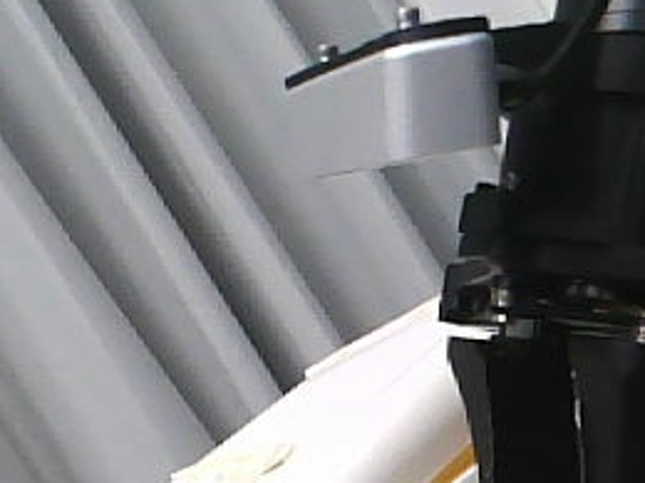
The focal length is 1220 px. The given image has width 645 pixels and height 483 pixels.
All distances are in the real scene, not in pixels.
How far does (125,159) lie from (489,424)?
708 millimetres

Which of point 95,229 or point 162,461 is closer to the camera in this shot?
point 162,461

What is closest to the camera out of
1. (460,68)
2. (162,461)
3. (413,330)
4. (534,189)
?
(460,68)

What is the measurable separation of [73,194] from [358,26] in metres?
0.327

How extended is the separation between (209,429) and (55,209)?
20.8 centimetres

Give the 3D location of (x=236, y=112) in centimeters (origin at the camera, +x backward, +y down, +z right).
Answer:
(-106.4, -11.1, -7.4)

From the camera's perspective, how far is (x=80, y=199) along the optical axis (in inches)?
37.77

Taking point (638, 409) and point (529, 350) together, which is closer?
point (638, 409)

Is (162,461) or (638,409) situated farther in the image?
(162,461)

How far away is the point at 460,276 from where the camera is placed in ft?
0.995

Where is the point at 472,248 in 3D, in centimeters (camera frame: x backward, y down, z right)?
(-29.4, 0.2, 3.6)

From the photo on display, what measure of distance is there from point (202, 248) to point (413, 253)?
193 millimetres

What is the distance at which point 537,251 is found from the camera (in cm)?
27.9

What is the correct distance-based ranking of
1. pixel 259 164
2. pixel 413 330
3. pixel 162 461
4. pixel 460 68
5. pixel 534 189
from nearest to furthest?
pixel 460 68 → pixel 534 189 → pixel 413 330 → pixel 162 461 → pixel 259 164

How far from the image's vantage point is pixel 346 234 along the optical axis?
1068 mm

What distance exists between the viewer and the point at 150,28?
1058mm

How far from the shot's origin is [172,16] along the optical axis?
1069 millimetres

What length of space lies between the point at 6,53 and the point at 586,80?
2.501 feet

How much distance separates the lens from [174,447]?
87.0 centimetres

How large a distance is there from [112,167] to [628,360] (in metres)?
0.739

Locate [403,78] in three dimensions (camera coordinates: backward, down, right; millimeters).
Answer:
(-250, -33, 16)

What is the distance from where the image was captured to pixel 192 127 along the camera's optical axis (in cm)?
100.3

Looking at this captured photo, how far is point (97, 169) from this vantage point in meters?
0.956
